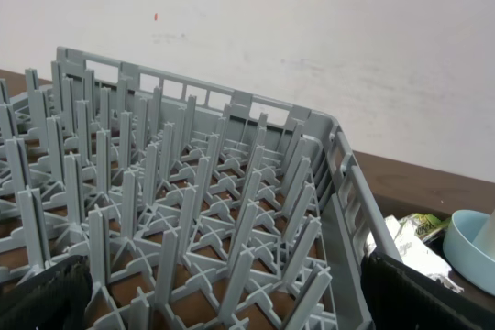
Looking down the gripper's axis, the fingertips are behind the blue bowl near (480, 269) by 0.18 m.
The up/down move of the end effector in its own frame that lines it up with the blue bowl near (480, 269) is 0.19 m down.
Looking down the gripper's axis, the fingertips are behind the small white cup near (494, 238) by 0.20 m.
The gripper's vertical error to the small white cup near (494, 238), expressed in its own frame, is 0.16 m down.
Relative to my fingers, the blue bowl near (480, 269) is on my right.
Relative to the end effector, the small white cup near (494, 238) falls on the right.
